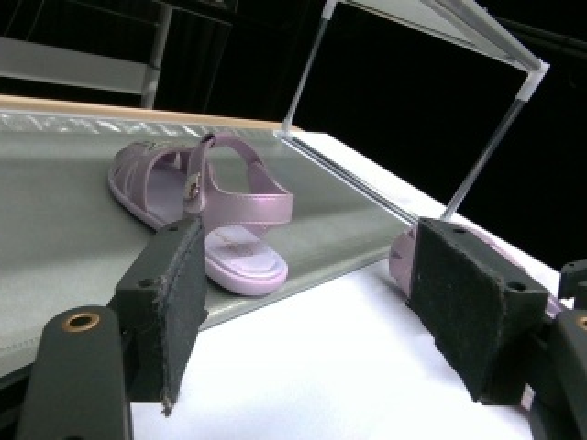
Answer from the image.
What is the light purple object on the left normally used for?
Wearing on a foot
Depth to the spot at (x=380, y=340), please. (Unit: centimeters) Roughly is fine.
26
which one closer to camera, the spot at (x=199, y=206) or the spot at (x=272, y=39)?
spot at (x=199, y=206)
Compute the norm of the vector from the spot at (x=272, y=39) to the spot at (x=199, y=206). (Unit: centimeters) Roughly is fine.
162
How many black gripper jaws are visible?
Two
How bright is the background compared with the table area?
The background is very dark, while the table area is brightly lit.
